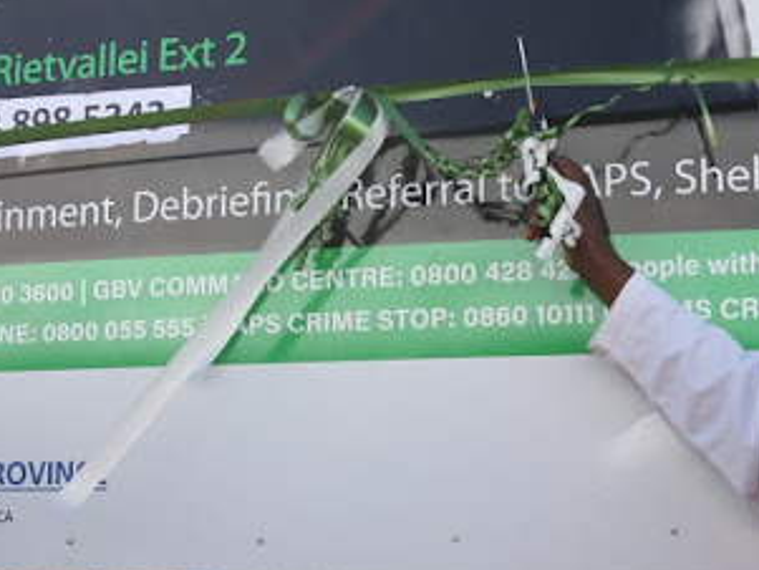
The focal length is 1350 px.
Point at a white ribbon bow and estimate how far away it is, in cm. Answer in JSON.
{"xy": [245, 281], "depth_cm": 139.3}
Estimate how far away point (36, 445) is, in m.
1.479
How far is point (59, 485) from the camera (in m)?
1.470
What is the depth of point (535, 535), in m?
1.382
